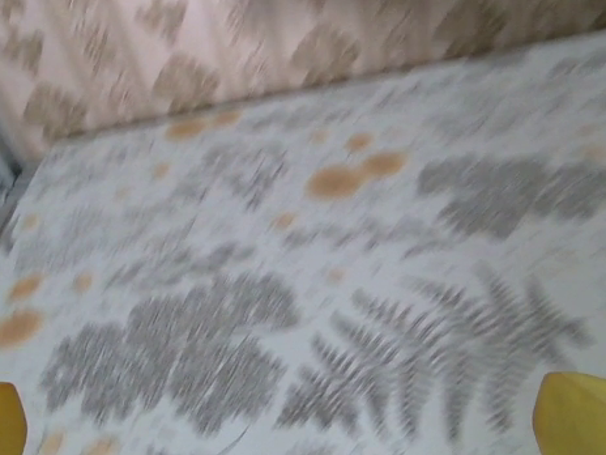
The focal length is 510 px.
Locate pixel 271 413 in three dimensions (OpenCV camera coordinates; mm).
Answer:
(-16, 92, 254)

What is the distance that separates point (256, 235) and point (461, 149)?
0.169 metres

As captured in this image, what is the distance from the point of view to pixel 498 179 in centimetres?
36.0

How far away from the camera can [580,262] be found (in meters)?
0.295

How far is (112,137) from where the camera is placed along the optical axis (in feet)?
1.646

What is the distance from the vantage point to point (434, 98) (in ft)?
1.491

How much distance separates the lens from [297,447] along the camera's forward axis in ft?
0.783

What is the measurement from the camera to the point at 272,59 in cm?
49.9

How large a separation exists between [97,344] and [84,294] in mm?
49

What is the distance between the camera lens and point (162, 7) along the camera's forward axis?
457mm

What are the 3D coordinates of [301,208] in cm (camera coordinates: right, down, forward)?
(-0.2, -1.4, 37.0)

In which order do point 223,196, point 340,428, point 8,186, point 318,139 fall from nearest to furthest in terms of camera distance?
point 340,428 → point 223,196 → point 318,139 → point 8,186

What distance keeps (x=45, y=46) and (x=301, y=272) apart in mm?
349

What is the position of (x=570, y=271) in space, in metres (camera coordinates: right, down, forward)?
(0.148, 0.024, 0.291)

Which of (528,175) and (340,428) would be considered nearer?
(340,428)

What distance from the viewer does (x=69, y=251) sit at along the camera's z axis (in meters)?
0.375

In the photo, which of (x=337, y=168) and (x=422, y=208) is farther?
(x=337, y=168)

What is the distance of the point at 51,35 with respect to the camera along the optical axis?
0.461m

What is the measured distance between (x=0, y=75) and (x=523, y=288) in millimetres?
496

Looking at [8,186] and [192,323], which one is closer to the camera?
[192,323]

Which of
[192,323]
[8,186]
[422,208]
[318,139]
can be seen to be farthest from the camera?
[8,186]

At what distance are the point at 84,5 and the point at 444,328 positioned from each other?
0.415 metres

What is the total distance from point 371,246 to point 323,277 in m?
0.039
